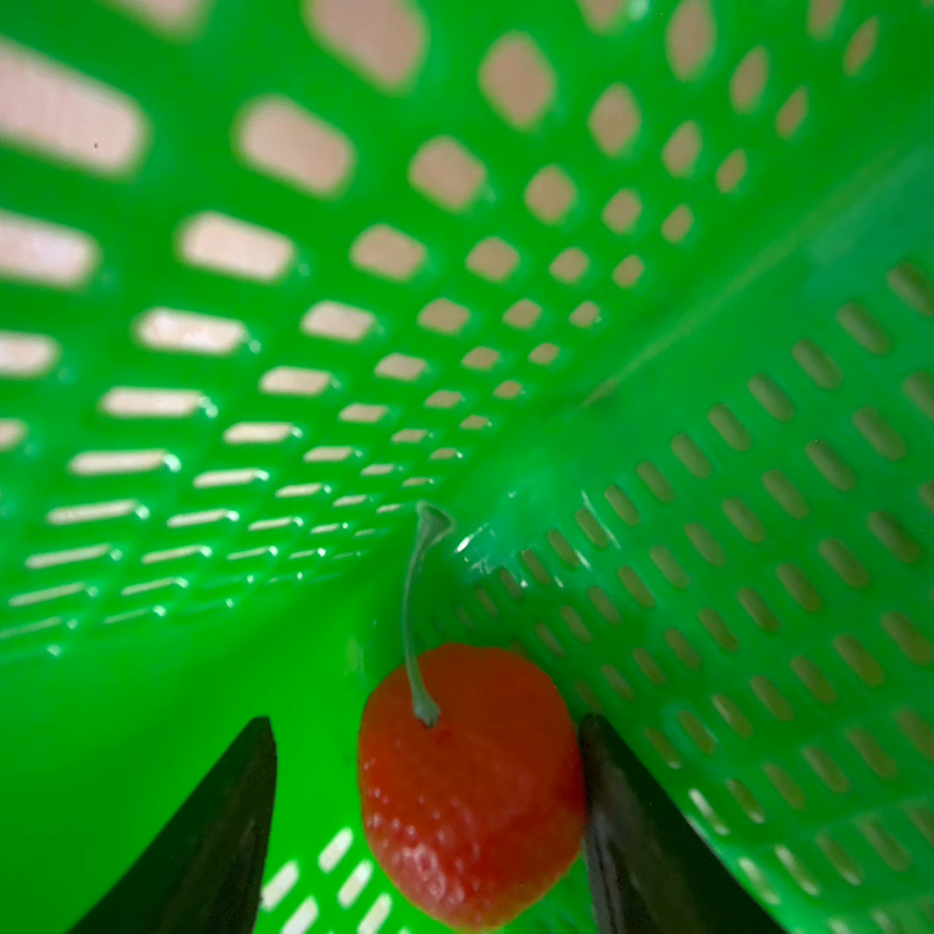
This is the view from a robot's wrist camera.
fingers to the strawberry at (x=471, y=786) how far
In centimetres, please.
1.3 cm.
